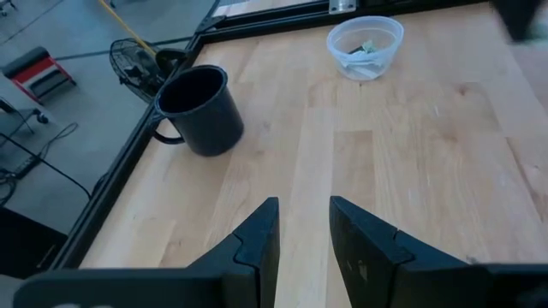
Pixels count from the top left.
Relative to the jaws, the side-to-side position of the dark mug is 10.4 cm left.
For the fingertips to be even with the dark mug, the arm must advance 23.4 cm.
